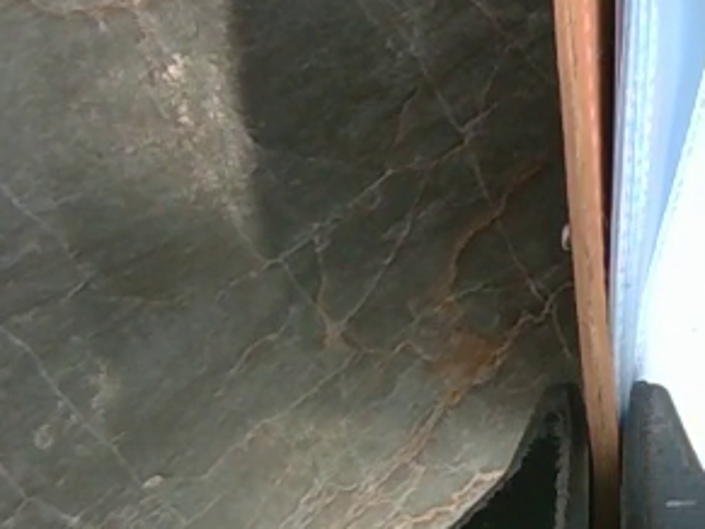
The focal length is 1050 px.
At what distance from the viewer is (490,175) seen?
0.161m

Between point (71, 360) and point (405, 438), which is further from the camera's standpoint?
point (405, 438)

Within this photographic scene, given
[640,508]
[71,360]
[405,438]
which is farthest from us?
[405,438]

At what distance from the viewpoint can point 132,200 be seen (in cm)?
14.0

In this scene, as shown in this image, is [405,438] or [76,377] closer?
[76,377]

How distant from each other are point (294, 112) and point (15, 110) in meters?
0.033

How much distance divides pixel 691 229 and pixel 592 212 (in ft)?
0.078

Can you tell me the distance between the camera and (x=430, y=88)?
0.501ft

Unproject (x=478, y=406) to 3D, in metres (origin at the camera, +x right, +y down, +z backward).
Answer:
(0.021, 0.023, -0.171)

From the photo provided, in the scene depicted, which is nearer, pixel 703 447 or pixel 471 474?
pixel 703 447

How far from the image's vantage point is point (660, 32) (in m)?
0.121

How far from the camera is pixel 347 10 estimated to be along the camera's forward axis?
0.145 m

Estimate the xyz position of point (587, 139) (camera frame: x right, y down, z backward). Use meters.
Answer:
(0.027, -0.014, -0.117)

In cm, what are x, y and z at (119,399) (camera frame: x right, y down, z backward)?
(-2.8, 1.7, -14.5)

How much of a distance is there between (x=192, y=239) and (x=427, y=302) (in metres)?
0.037

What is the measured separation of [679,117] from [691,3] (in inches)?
0.56

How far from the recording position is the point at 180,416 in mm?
150

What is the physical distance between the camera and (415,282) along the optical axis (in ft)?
0.526

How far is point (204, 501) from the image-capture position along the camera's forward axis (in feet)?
0.506

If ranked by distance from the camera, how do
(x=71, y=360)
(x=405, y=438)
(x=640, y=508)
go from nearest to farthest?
(x=640, y=508), (x=71, y=360), (x=405, y=438)

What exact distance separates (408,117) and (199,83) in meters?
0.030

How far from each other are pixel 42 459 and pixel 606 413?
0.071m

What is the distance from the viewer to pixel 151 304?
0.144m
